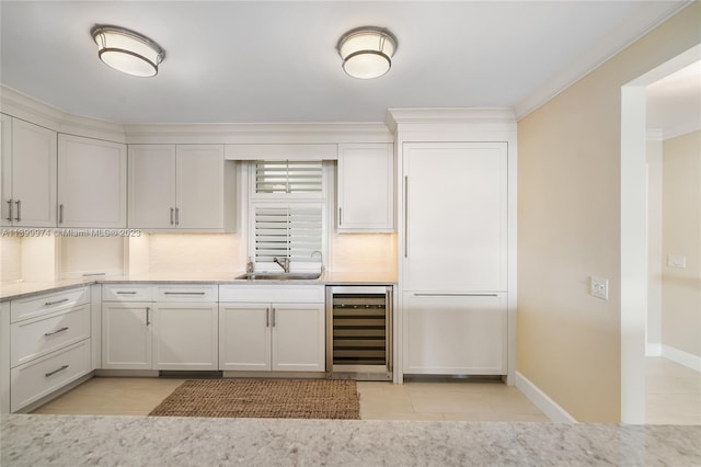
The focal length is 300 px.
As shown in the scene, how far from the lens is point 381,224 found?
3.11 m

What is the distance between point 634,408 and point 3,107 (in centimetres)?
487

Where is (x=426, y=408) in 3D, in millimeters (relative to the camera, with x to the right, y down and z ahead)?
(619, 1421, 2422)

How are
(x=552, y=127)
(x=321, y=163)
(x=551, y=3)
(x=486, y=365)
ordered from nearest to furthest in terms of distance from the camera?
(x=551, y=3) < (x=552, y=127) < (x=486, y=365) < (x=321, y=163)

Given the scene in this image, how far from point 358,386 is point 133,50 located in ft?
9.78

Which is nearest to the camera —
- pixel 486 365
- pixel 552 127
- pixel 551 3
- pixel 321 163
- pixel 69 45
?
pixel 551 3

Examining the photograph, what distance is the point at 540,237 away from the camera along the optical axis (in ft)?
8.03

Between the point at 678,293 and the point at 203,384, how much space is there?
16.4 feet

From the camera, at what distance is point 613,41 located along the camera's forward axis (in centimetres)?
170

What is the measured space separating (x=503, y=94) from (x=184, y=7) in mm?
2323

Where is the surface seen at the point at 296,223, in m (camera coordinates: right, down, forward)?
(-0.64, -0.12, 3.50)

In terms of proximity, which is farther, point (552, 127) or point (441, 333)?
point (441, 333)

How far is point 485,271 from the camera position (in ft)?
9.12

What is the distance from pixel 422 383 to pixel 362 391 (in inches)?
23.5

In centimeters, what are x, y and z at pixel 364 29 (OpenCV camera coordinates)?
(8, -113, 165)

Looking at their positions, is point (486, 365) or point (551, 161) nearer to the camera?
point (551, 161)

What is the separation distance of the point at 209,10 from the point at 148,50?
0.54m

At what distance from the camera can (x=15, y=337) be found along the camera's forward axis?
87.4 inches

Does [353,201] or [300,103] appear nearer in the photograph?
[300,103]

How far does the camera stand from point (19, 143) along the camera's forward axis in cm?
251

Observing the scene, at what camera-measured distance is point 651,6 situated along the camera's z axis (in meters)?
1.46

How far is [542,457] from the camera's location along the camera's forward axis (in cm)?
41

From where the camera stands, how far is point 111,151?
308 centimetres
